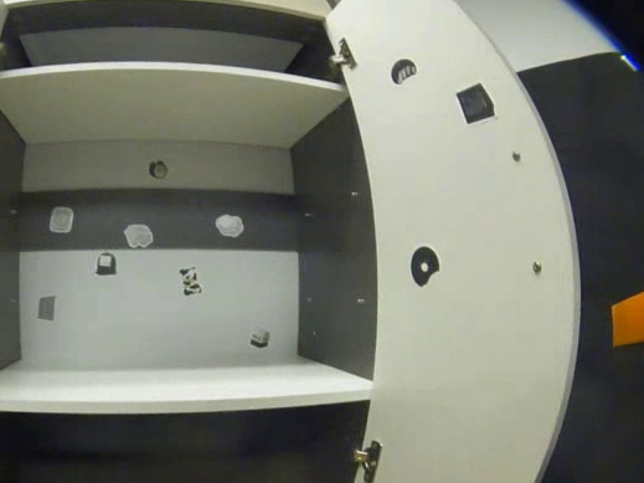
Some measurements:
depth of the spot at (x=169, y=289)
Tell me briefly. -> Around 59.4 cm.
Which is farther away in this picture, the spot at (x=439, y=219) or the spot at (x=248, y=250)? Tell me briefly. -> I think the spot at (x=248, y=250).
the camera and the spot at (x=104, y=194) more than 140 cm apart? -> No.
camera distance: the spot at (x=441, y=347) less than the spot at (x=83, y=430)? -> Yes.
What's the length of the vector from the spot at (x=83, y=430) to the spot at (x=439, y=219)? Tell me briefly. -> I'd say 58.9 cm.
How much distance lies between the spot at (x=248, y=250) and the spot at (x=441, y=347), point to point? Tell me briefly. -> I get 40.7 cm.
Report the depth value at the spot at (x=148, y=180). Tell me briefly. -> About 61.4 cm.
